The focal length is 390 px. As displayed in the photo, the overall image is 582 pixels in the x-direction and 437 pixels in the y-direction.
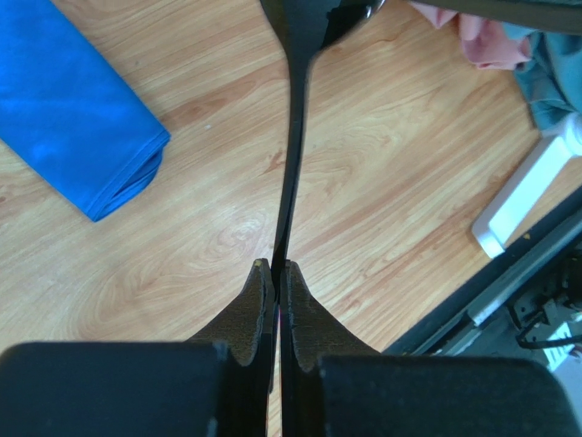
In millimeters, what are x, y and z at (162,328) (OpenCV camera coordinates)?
(-95, 81, 288)

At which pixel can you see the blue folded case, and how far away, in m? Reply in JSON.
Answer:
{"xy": [41, 100], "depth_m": 0.235}

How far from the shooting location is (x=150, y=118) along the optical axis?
258mm

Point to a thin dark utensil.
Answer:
(292, 155)

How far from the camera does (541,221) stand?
0.458 meters

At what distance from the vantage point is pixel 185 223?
29.2 cm

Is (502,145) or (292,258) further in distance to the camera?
(502,145)

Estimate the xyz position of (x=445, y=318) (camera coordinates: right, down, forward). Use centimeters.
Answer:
(15.8, 10.2, 40.4)

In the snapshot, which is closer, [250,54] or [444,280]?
[250,54]

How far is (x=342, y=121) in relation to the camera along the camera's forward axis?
343 mm

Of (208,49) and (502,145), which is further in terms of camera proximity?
(502,145)

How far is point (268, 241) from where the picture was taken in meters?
0.320

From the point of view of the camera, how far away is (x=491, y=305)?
0.424 m

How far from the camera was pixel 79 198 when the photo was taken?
0.797ft

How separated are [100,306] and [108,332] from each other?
1.9 centimetres

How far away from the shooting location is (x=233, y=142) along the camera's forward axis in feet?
0.999

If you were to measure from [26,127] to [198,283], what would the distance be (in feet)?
0.500

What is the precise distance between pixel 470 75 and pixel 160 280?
0.356 m

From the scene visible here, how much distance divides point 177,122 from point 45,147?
0.290 ft
